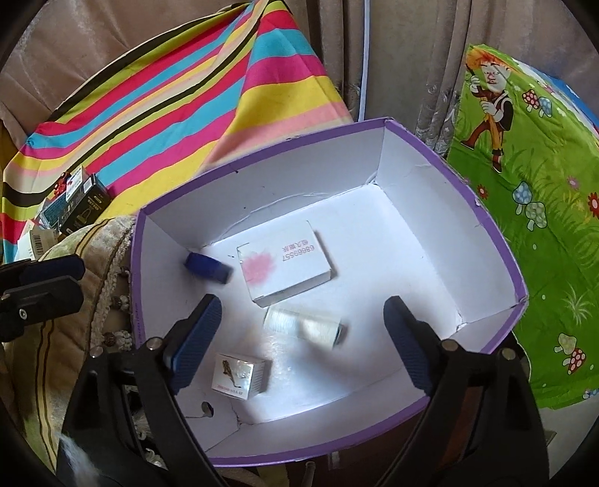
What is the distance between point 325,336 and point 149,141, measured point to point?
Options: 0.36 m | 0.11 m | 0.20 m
0.36 m
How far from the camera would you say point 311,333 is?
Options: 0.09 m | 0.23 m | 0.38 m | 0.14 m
0.23 m
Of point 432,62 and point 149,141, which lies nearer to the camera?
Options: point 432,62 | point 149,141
point 149,141
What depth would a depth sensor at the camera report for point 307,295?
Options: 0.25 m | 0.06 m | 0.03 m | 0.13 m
0.25 m
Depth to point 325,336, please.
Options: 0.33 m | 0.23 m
0.23 m
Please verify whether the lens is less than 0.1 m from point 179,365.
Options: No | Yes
Yes
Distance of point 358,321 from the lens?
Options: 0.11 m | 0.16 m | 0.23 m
0.23 m
